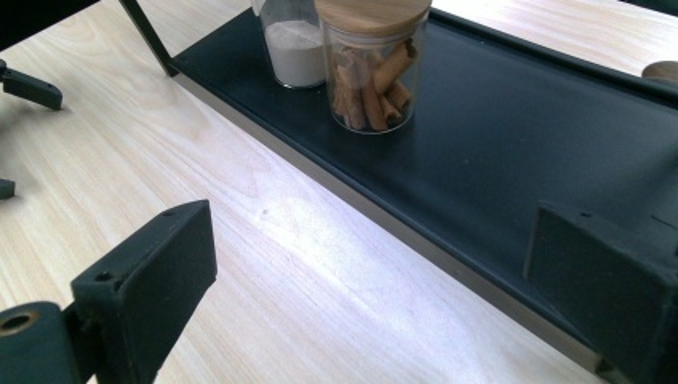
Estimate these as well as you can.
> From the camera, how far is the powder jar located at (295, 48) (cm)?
25.3 centimeters
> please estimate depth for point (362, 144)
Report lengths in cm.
24.8 centimeters
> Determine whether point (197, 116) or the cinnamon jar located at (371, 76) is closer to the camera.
the cinnamon jar located at (371, 76)
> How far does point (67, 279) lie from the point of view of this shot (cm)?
22.5 centimeters
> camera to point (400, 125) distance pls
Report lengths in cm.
25.2 centimeters
